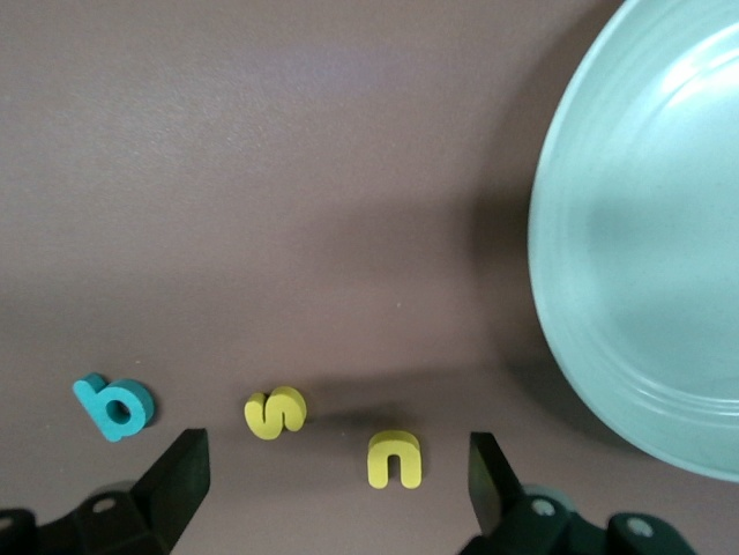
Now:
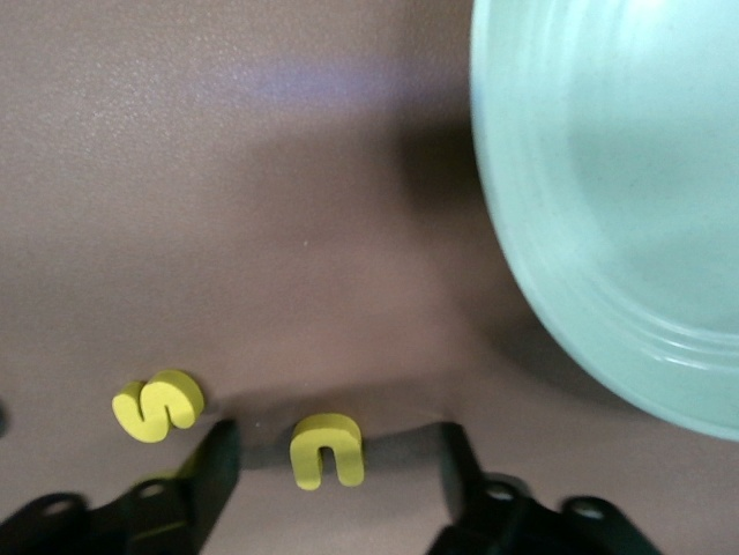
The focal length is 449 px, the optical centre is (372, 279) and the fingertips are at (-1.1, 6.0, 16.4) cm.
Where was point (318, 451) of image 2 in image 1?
[387, 458]
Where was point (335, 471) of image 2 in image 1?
[399, 475]
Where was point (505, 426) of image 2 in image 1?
[529, 451]
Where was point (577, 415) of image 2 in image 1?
[584, 448]
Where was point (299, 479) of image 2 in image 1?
[371, 479]
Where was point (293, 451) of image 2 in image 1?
[370, 457]
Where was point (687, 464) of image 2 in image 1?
[670, 494]
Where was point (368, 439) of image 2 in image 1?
[426, 453]
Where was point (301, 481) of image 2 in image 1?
[373, 481]
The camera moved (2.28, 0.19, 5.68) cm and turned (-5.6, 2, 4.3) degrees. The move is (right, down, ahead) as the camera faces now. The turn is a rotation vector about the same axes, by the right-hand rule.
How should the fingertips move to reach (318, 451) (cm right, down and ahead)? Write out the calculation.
In image 1: (387, 458)
Lens distortion: small
Without the rotation = (387, 458) rotated by (5.6, -2, -4.3) degrees = (382, 408)
Shift in x = 382 − 318 = 64 px
Pixels from centre = 382 − 372 = 10 px
Depth = (focal length × move right − pixels from centre × move ahead) / shift = (449 × 2.28 − 10 × 5.68) / 64 = (1023.72 − 56.8) / 64 = 966.92 / 64 = 15.1 cm
Right of the camera = (x − centre x) × depth / focal length = (318 − 372) × 15.1 / 449 = -1.8 cm
Down from the camera = (y − centre y) × depth / focal length = (451 − 279) × 15.1 / 449 = 5.8 cm
From the fingertips = (right, down, depth) − fingertips = (-1.8, 5.8, 15.1) − (-1.1, 6.0, 16.4) = (-0.7, -0.2, -1.3) cm
Is that point where the fingertips would close? yes
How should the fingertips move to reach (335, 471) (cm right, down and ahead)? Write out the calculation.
In image 1: (399, 475)
Lens distortion: small
Without the rotation = (399, 475) rotated by (5.6, -2, -4.3) degrees = (395, 423)
Shift in x = 395 − 335 = 60 px
Pixels from centre = 395 − 372 = 23 px
Depth = (focal length × move right − pixels from centre × move ahead) / shift = (449 × 2.28 − 23 × 5.68) / 60 = (1023.72 − 130.64) / 60 = 893.08 / 60 = 14.9 cm
Right of the camera = (x − centre x) × depth / focal length = (335 − 372) × 14.9 / 449 = -1.2 cm
Down from the camera = (y − centre y) × depth / focal length = (471 − 279) × 14.9 / 449 = 6.4 cm
From the fingertips = (right, down, depth) − fingertips = (-1.2, 6.4, 14.9) − (-1.1, 6.0, 16.4) = (-0.1, 0.4, -1.5) cm
Is that point where the fingertips would close? yes
